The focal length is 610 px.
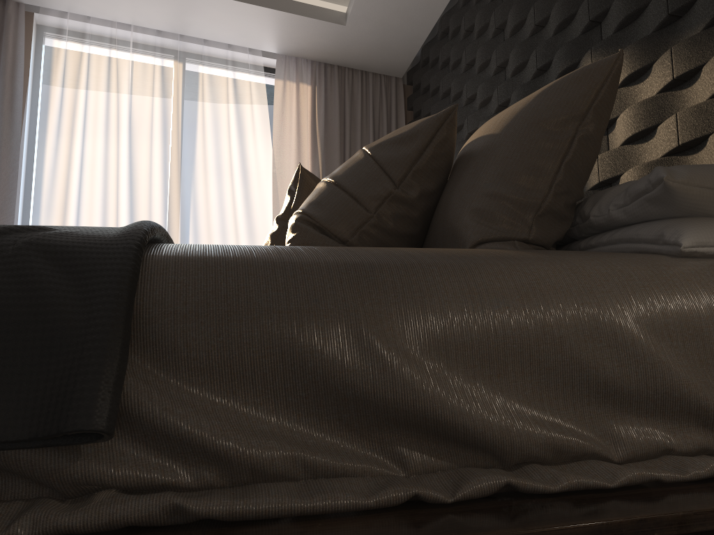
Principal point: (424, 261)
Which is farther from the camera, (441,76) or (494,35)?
(441,76)

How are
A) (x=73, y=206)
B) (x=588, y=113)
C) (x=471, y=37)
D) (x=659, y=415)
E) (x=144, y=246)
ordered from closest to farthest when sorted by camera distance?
1. (x=144, y=246)
2. (x=659, y=415)
3. (x=588, y=113)
4. (x=471, y=37)
5. (x=73, y=206)

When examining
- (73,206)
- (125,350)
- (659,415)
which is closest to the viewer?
(125,350)

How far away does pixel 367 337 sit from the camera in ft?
2.45

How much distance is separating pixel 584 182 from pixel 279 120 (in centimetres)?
322

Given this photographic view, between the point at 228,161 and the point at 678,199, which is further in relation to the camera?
the point at 228,161

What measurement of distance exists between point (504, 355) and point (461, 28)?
3.10m

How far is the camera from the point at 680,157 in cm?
179

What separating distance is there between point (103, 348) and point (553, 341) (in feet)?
1.78

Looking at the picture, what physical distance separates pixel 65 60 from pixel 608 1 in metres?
3.22

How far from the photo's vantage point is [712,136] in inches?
64.5

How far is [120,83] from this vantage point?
386 cm

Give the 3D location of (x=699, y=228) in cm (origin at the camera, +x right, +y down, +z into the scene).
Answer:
(48, -6, 106)

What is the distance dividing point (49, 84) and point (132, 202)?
32.6 inches

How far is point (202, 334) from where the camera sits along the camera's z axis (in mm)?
705

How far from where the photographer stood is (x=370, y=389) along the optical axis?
0.73 m

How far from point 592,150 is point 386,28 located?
292cm

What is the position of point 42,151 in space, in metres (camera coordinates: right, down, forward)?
(-2.24, -0.64, 3.59)

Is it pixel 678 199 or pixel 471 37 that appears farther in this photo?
pixel 471 37

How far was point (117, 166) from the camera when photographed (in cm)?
373

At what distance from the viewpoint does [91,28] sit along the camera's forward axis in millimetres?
3781

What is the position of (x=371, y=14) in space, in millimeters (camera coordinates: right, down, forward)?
(-328, -1532, 3799)

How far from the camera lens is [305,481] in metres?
0.70
